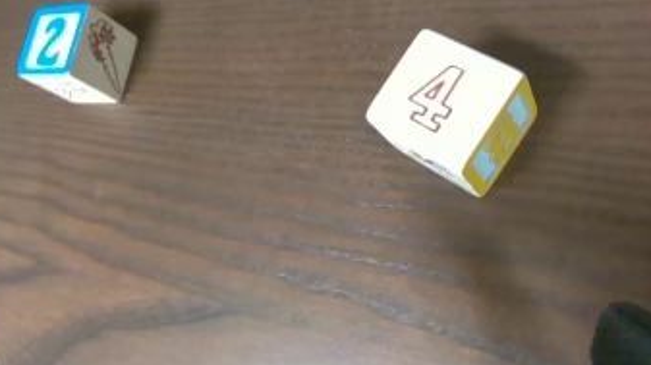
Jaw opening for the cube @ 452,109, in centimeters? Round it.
About 4 cm.
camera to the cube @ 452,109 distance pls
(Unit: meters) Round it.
Close to 0.16 m.
